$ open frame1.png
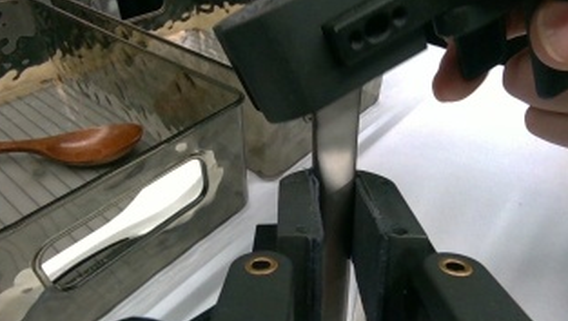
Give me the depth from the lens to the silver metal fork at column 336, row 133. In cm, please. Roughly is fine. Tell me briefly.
Somewhere near 10 cm.
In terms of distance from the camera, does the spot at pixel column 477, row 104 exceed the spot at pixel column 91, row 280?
yes
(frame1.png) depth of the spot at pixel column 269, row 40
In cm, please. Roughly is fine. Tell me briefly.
Depth: 8 cm.
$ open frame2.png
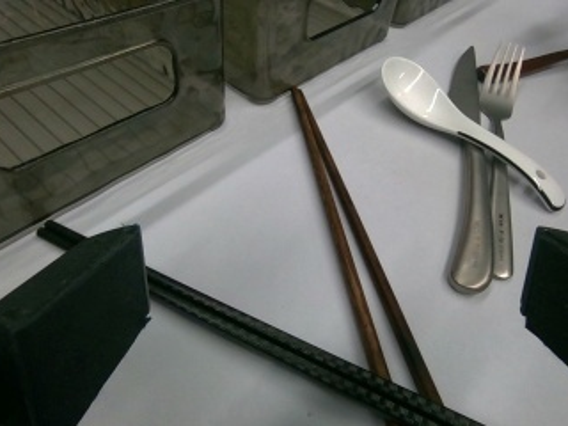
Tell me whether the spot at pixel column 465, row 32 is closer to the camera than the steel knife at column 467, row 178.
no
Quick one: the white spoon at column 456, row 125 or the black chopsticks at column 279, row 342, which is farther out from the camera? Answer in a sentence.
The white spoon is the more distant one.
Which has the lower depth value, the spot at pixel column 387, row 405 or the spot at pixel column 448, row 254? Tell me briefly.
Going with the spot at pixel column 387, row 405.
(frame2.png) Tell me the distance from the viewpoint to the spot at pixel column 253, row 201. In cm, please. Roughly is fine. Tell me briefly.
19 cm, roughly.
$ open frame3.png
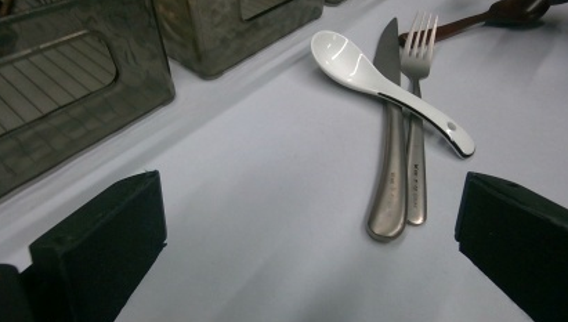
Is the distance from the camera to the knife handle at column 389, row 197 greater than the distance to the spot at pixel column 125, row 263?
yes
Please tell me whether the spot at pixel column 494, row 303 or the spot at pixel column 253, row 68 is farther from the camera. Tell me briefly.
The spot at pixel column 253, row 68, I'd say.
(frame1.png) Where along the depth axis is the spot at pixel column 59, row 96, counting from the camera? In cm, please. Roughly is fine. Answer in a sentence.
That's 35 cm.
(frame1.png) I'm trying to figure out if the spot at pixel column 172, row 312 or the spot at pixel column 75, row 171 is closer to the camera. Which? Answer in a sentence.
It's the spot at pixel column 172, row 312.
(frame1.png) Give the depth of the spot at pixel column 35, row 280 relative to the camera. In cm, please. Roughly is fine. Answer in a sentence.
I'd say 15 cm.
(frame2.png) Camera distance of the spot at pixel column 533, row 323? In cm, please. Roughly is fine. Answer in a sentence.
It's 8 cm away.
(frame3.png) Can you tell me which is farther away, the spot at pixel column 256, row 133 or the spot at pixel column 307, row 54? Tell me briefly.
Looks like the spot at pixel column 307, row 54.
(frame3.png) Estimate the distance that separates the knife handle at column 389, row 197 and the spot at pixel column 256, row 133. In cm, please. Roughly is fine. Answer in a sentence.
It's about 9 cm.
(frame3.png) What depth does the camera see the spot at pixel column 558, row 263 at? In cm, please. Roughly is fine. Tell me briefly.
Maybe 6 cm.
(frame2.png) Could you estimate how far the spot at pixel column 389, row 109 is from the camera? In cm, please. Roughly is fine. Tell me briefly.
Estimated at 25 cm.
